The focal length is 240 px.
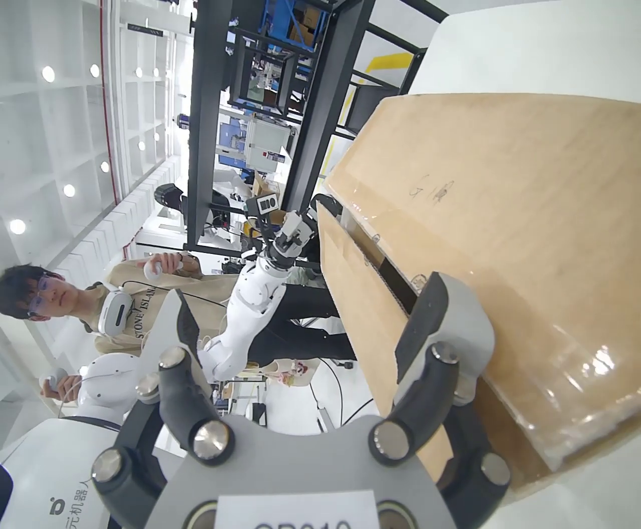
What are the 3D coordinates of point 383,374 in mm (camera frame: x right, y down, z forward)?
(47, 74, 161)

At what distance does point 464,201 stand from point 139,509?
155 mm

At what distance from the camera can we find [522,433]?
0.075 meters

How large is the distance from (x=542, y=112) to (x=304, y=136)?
2.905ft

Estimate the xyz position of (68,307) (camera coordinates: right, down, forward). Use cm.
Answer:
(-87.1, 14.9, 82.3)

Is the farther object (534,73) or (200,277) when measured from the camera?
(200,277)

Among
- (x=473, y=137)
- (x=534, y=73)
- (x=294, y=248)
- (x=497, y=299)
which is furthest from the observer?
(x=294, y=248)

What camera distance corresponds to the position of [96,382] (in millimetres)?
448

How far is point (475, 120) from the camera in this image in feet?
0.431

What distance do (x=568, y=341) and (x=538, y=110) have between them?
10.6 centimetres

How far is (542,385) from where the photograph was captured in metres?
0.071

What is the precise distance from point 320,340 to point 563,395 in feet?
3.005

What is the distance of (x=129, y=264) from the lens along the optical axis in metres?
0.979

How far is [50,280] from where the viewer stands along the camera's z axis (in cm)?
78.3

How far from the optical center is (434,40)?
424 millimetres

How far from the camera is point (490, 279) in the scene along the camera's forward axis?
93mm

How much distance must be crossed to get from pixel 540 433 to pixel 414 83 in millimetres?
601

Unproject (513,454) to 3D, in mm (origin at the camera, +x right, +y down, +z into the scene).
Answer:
(68, 64, 76)

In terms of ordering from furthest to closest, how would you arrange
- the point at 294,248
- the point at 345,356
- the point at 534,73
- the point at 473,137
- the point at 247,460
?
the point at 345,356
the point at 294,248
the point at 534,73
the point at 473,137
the point at 247,460

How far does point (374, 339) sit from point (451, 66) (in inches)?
18.83

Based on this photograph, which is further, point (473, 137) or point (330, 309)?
point (330, 309)

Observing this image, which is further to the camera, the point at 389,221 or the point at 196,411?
the point at 389,221

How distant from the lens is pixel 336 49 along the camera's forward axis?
0.675m
